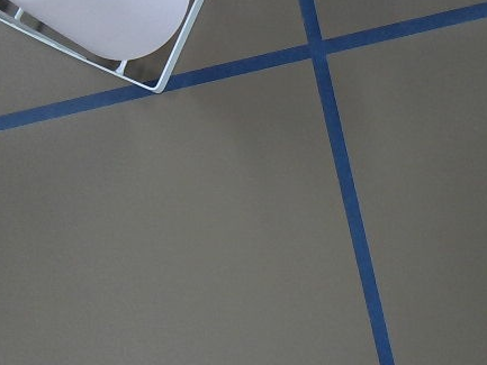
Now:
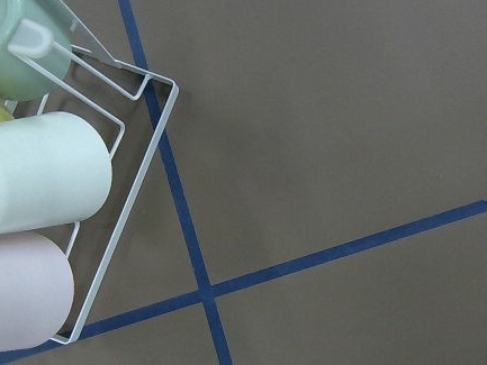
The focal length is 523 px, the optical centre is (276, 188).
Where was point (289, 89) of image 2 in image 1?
out of view
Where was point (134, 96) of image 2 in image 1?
out of view
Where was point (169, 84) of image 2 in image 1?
out of view
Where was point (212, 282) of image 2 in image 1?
[324, 36]
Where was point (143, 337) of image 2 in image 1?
[240, 93]
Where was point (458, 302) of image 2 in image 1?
out of view
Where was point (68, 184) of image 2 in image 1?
out of view
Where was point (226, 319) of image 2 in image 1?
[338, 80]
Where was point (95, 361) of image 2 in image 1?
[182, 116]
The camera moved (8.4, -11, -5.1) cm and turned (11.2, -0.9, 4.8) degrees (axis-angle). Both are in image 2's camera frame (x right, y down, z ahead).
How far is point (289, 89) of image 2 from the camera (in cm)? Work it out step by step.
In image 1: out of view, so can't triangulate
Depth ~ 43.8 cm
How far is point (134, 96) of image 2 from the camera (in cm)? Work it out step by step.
In image 1: out of view, so can't triangulate
Depth ~ 43.9 cm
